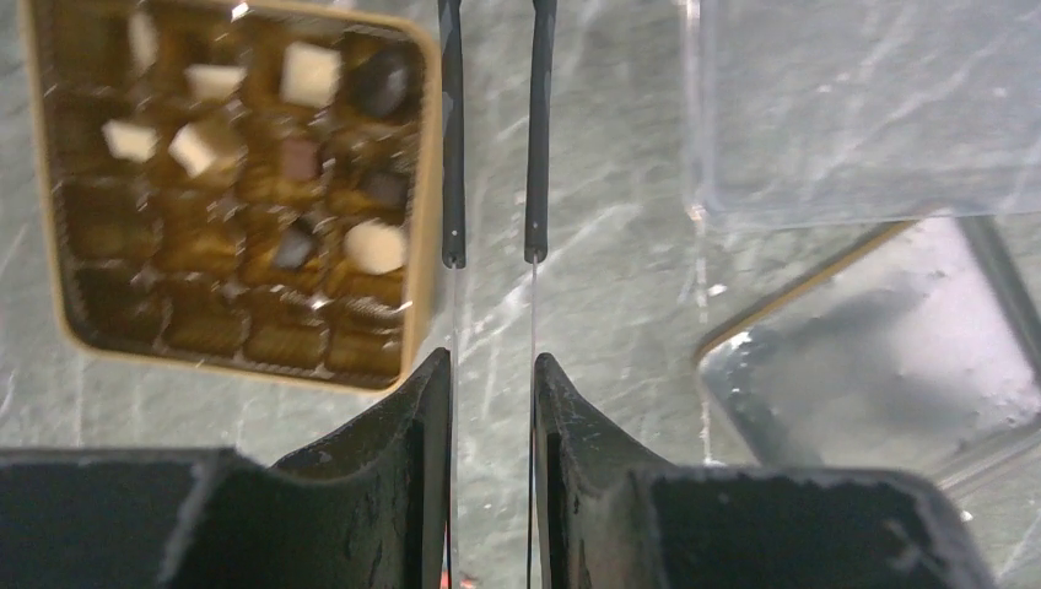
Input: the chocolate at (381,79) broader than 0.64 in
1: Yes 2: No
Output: 1: Yes
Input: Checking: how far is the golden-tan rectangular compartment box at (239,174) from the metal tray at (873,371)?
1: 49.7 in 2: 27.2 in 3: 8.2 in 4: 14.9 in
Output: 4: 14.9 in
